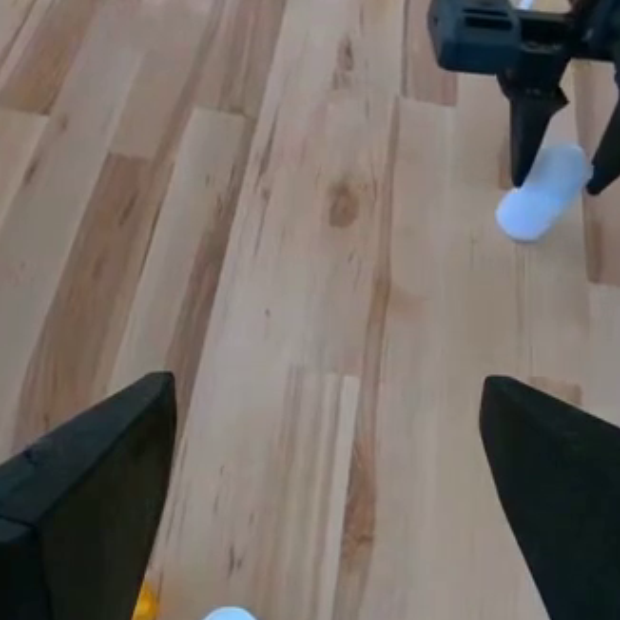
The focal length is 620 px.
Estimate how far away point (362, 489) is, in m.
0.317
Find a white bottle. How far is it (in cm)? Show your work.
Position in the image: (533, 206)
Edge pixels: (510, 235), (579, 148)
Size in pixels = √((579 - 510)² + (235 - 148)²) = 111 px
True size ≈ 6.6 cm
Depth = focal length · true size / size in pixels = 620 · 6.6 / 111 = 36.9 cm
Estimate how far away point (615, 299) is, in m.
0.377
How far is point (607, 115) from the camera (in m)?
0.444
